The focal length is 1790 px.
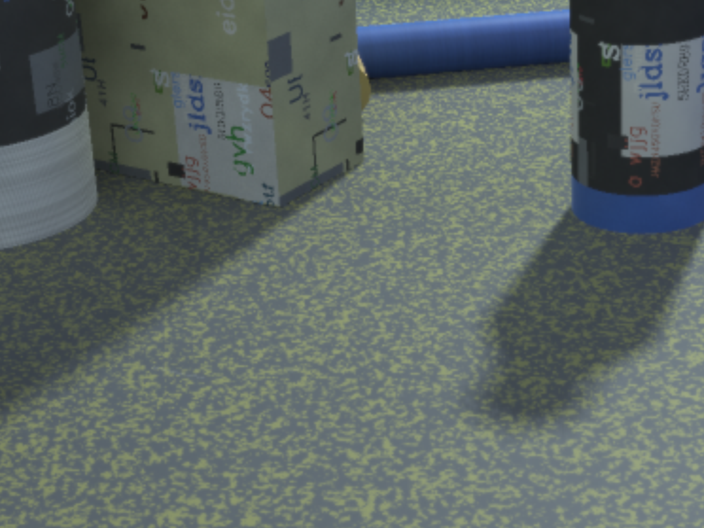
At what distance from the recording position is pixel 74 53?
2.250 feet

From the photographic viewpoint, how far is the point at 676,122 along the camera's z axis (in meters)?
0.642

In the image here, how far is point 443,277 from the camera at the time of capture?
63.3 centimetres

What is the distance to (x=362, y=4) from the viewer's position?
38.20 inches

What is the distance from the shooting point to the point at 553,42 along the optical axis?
2.747ft

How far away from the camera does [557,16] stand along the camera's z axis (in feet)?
2.759
